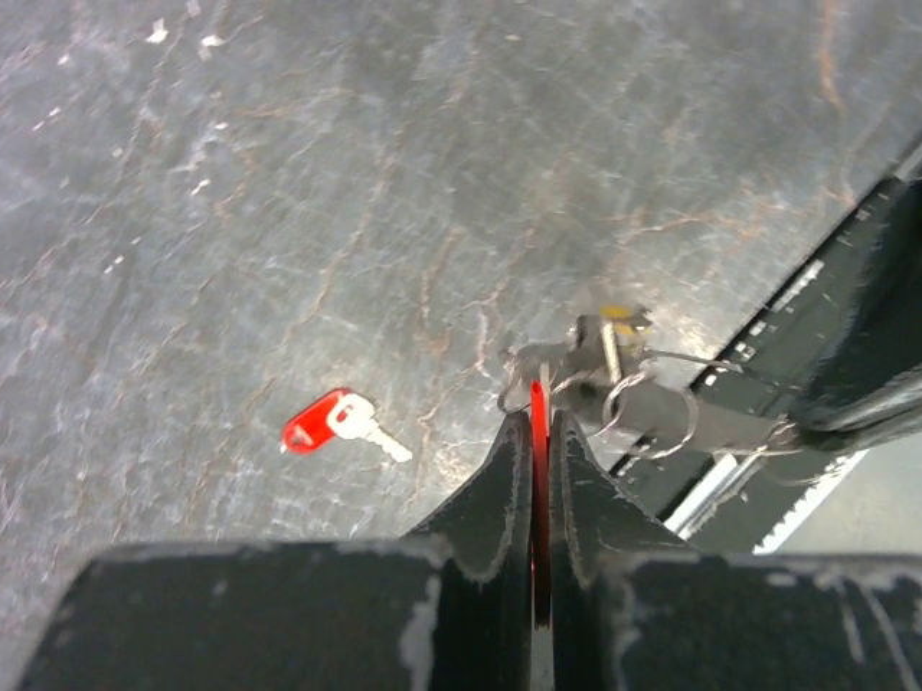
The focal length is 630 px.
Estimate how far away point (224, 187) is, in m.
0.332
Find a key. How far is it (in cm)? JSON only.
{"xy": [352, 423], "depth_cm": 36.1}
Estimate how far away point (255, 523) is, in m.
0.362
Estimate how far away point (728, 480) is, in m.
0.418
